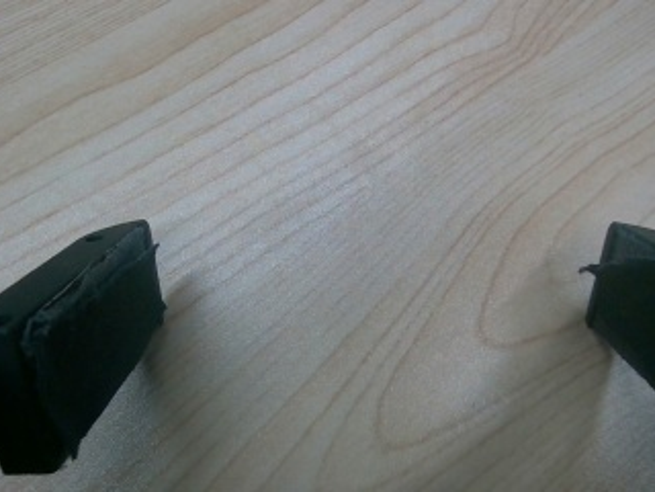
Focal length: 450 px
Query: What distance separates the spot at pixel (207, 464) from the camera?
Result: 3.5 inches
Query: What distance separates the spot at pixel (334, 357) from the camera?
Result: 3.8 inches
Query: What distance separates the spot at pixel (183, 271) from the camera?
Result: 4.1 inches
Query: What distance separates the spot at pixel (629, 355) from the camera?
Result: 3.0 inches
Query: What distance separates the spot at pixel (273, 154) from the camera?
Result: 4.5 inches
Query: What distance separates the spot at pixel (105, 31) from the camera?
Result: 5.1 inches
